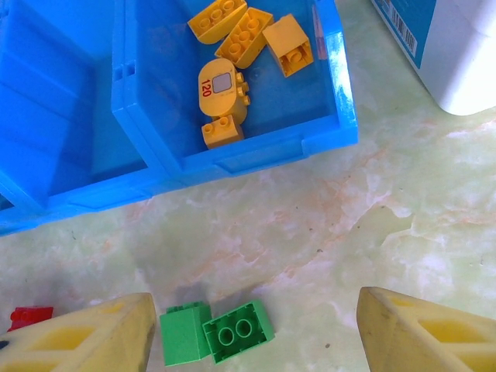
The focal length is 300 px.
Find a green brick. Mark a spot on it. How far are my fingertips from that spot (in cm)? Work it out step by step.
Where the fingertips would meet: at (255, 304), depth ≈ 9.3 cm
Green brick: at (183, 336), depth ≈ 23.6 cm
Ahead = object depth - fingertip depth = 23.6 - 9.3 = 14.3 cm
Right of the fingertips ≈ -5.4 cm
Down from the fingertips ≈ 8.2 cm
Distance = sqrt(ahead^2 + right^2 + down^2) = sqrt(14.3^2 + (-5.4)^2 + 8.2^2) = 17.3 cm
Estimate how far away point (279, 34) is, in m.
0.281
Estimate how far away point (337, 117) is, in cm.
21.7
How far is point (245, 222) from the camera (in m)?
0.280
